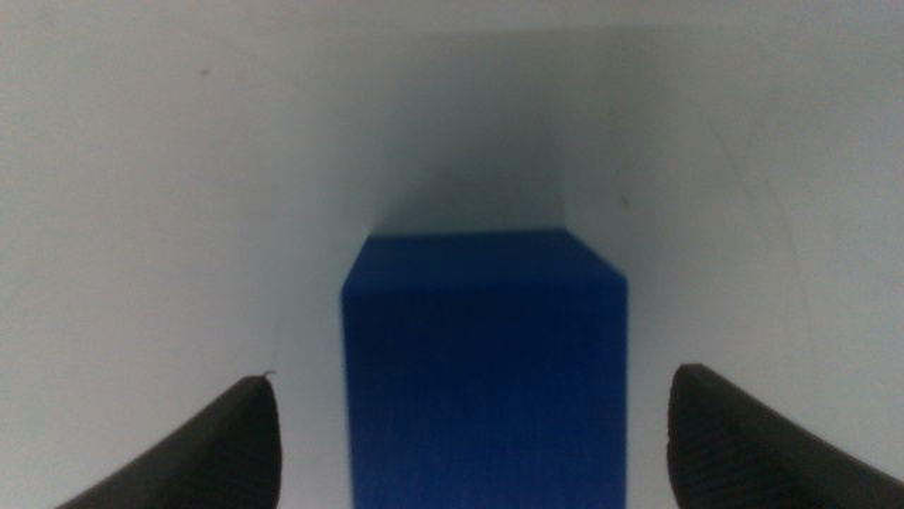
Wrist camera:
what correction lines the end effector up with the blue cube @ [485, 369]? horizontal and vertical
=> The offset is 0.1 inches to the right and 0.4 inches up.
